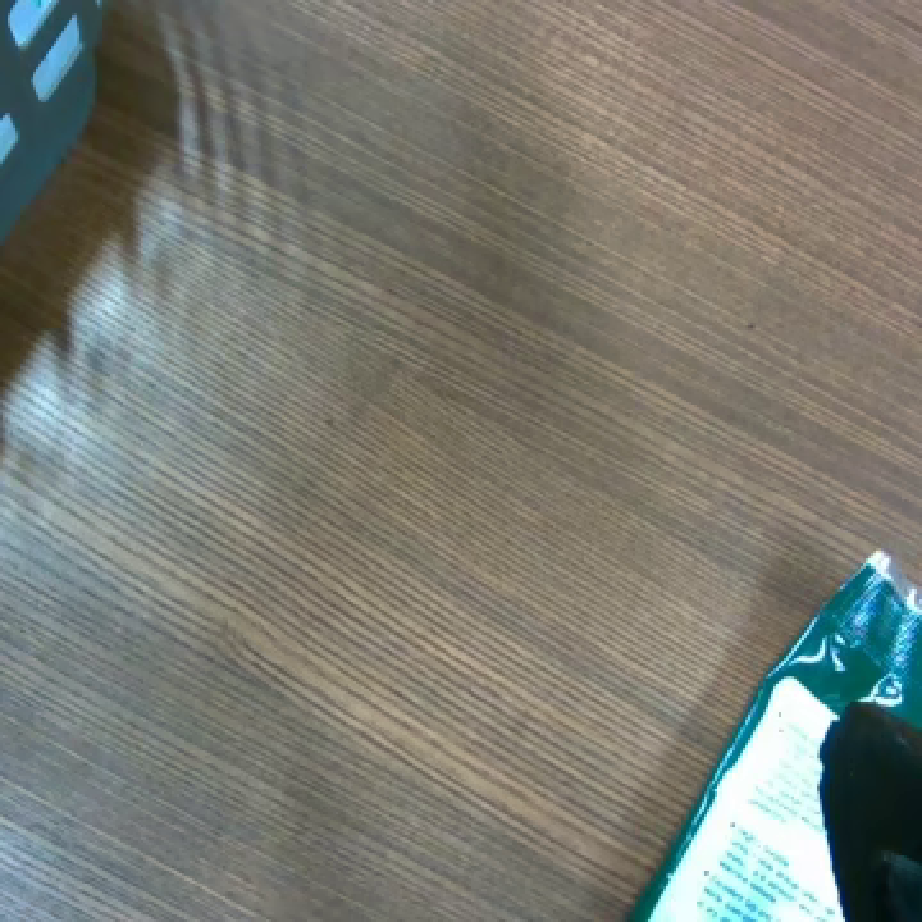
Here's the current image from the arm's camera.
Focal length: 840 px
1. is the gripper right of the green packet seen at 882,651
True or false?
false
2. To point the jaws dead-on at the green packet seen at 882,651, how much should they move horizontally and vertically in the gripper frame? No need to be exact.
right: 148 millimetres / down: 88 millimetres
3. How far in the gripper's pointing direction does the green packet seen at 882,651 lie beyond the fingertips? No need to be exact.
128 millimetres
